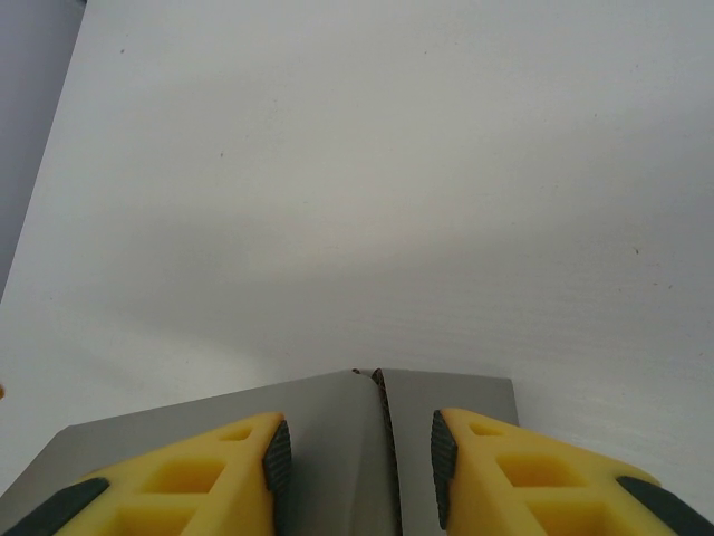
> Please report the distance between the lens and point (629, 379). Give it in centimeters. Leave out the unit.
15.5
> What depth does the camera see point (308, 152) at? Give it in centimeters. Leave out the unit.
27.6
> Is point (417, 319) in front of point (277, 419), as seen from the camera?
No.
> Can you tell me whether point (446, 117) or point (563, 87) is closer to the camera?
point (563, 87)
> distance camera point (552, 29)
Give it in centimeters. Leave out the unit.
20.2
